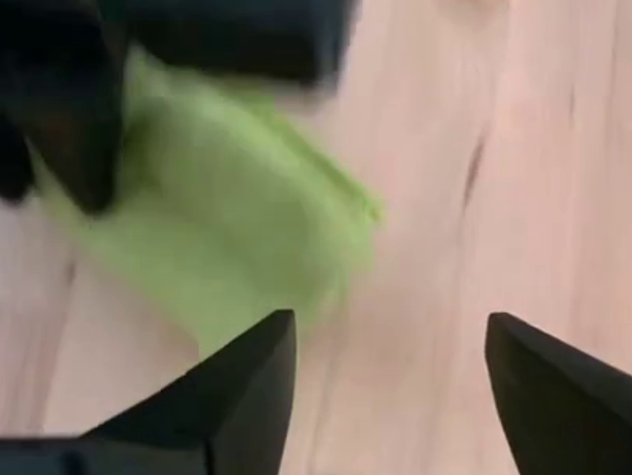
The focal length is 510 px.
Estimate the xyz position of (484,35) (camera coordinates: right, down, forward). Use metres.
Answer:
(0.067, -0.080, 0.202)

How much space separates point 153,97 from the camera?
18.0cm

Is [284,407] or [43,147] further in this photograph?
[43,147]

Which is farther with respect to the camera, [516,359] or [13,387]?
[13,387]

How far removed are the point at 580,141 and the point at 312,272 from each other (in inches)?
4.72

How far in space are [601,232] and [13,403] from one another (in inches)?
8.91

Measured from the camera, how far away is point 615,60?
20.5cm

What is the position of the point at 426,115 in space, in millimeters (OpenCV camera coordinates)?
(43, -47, 197)

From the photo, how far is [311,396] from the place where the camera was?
7.28 inches

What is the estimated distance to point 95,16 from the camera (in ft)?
0.322

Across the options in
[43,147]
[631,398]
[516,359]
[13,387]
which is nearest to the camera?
[631,398]

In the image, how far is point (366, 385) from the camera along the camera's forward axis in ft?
0.612

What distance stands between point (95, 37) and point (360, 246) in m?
0.113

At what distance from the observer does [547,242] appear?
19.6 centimetres

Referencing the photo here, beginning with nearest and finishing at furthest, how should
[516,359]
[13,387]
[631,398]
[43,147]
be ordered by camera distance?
1. [631,398]
2. [516,359]
3. [43,147]
4. [13,387]

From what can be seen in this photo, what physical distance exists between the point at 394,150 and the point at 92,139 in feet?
0.349

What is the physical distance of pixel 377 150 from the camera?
0.195 m

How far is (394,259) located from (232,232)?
0.060 m

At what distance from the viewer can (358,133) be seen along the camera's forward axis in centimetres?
19.5

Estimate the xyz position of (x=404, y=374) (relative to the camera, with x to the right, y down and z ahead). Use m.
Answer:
(0.033, 0.051, 0.188)

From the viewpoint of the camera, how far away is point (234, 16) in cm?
7.5

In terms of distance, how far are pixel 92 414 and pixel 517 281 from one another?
6.40 inches

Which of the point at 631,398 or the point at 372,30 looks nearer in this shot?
the point at 631,398
